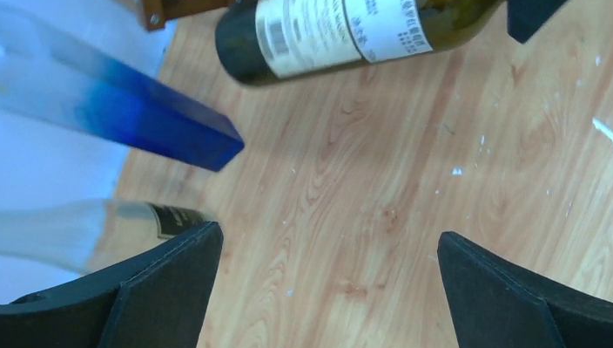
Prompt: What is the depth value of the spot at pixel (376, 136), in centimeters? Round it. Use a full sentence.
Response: The z-distance from the camera to the spot at pixel (376, 136) is 43 centimeters.

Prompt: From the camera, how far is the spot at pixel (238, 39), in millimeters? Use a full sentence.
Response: Relative to the camera, the spot at pixel (238, 39) sits at a depth of 290 millimeters.

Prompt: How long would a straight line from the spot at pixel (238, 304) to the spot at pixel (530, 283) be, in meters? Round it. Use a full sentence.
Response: The spot at pixel (530, 283) lies at a distance from the spot at pixel (238, 304) of about 0.43 meters.

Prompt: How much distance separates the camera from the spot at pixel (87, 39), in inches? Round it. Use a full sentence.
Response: The spot at pixel (87, 39) has a depth from the camera of 21 inches.

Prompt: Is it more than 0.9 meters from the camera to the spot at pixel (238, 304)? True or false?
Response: False

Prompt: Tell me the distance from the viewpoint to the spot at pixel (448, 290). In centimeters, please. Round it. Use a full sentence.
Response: Along the camera's viewing axis, the spot at pixel (448, 290) is 13 centimeters out.

